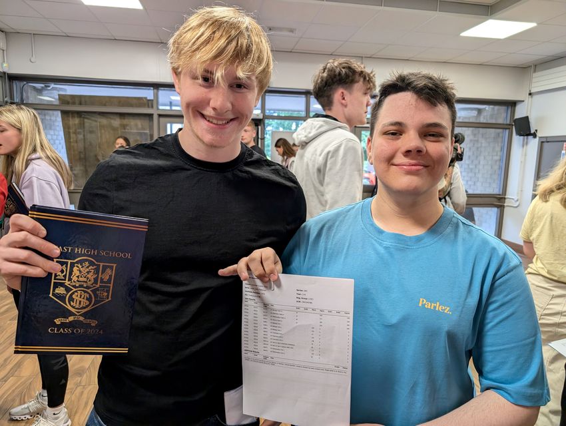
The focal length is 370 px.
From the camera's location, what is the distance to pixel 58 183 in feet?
7.04

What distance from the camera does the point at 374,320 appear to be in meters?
0.87

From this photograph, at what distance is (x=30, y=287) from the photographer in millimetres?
772

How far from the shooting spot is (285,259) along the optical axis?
1067 millimetres

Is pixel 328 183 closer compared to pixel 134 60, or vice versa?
pixel 328 183

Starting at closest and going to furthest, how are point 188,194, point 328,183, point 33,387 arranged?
point 188,194, point 328,183, point 33,387

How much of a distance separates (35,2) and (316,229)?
536 centimetres

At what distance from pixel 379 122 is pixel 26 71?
6822 millimetres

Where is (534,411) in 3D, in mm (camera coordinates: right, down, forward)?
(557, 441, 817)

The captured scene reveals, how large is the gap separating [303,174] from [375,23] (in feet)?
13.2

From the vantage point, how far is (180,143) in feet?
3.38

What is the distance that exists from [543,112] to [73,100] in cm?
842

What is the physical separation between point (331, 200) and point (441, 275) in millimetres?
974

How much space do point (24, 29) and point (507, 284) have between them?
23.3 feet

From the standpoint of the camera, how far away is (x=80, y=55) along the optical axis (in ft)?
19.4

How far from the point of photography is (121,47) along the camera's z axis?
5988 mm

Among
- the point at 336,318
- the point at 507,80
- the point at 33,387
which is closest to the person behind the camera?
the point at 336,318

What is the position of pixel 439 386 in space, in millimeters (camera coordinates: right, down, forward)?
(357, 394, 838)

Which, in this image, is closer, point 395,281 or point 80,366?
point 395,281

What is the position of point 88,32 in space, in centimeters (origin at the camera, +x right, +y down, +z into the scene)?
(-297, -276, 564)

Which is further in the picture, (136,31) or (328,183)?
(136,31)

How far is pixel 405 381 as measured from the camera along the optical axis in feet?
2.78

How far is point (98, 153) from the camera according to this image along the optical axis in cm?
650
